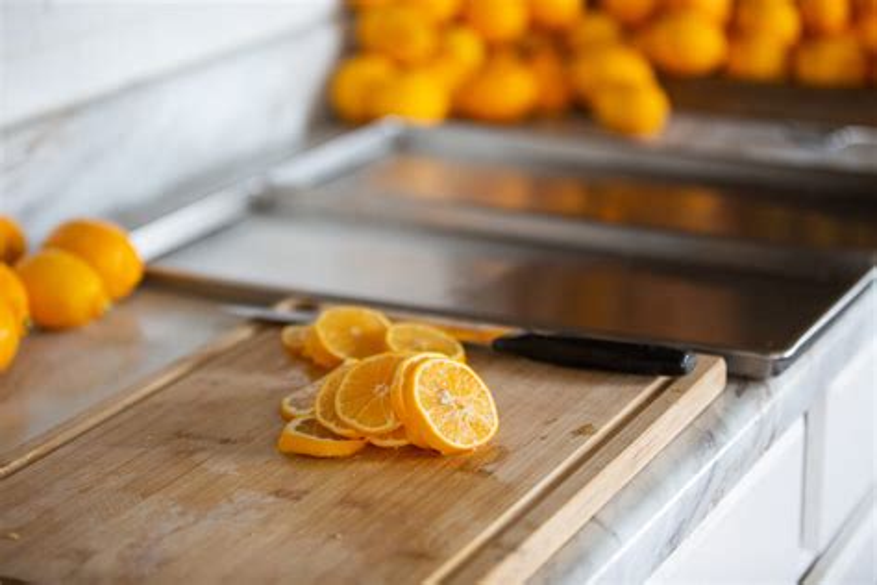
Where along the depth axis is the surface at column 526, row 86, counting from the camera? about 2.39 m
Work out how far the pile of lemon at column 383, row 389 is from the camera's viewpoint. about 1.56 m
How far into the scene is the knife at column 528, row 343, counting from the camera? about 1.67 m
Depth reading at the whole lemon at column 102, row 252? about 1.81 m
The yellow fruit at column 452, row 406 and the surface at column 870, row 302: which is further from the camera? the surface at column 870, row 302
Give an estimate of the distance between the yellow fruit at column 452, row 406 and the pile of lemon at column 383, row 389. about 0.05 m
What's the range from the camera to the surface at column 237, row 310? about 1.79 m
